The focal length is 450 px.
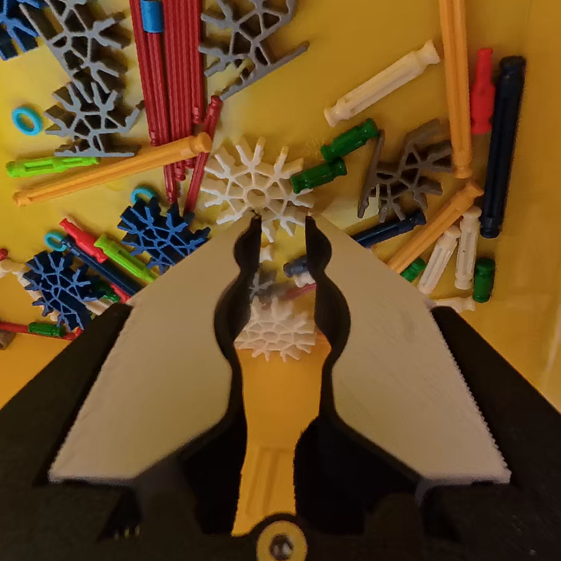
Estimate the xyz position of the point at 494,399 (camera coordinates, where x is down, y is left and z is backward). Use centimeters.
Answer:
(2.0, -3.6, -7.5)

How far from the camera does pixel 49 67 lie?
0.444 feet

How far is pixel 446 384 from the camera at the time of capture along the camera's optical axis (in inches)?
3.08

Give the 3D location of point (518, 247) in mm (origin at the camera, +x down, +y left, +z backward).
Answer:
(-10, -70, -129)

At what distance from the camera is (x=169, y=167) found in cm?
14.6

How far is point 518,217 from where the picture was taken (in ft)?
0.417

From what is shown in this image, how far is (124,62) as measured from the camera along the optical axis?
130 millimetres

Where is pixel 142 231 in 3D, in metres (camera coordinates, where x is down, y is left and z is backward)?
(-0.018, 0.050, -0.163)

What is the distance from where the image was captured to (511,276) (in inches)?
5.46

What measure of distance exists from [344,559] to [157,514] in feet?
0.081

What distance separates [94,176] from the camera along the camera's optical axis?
0.151 meters

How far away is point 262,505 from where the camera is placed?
0.535ft

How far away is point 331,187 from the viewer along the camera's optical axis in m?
0.147
